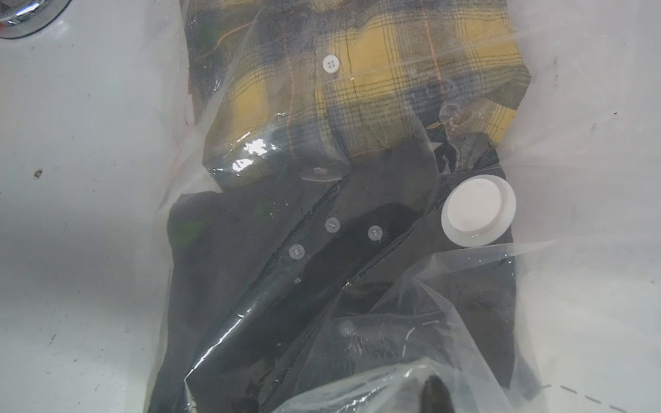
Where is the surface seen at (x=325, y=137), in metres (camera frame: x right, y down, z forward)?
(-0.001, -0.047, 0.238)

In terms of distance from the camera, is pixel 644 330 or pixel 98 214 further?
pixel 98 214

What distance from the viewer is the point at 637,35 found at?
246 mm

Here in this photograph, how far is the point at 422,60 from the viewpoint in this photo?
22.9 cm

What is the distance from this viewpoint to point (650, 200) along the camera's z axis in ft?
0.717

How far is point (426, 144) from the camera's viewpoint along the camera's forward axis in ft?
0.777

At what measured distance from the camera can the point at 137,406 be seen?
0.308 metres

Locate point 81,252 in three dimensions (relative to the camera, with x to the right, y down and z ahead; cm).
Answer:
(-23.7, 4.2, 35.9)

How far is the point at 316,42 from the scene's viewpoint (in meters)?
0.251

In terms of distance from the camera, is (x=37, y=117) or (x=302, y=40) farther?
(x=37, y=117)

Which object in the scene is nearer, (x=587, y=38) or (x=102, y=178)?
(x=587, y=38)

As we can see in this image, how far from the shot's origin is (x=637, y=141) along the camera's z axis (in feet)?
0.755

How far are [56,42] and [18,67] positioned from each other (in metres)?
0.053

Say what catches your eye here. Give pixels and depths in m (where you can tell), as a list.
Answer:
- yellow plaid shirt (354, 62): 0.237 m
- dark folded shirt (269, 289)

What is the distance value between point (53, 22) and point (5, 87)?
0.293ft

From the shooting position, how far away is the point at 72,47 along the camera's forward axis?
1.399ft

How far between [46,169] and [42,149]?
2.4cm

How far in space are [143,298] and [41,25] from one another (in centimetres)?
35.3
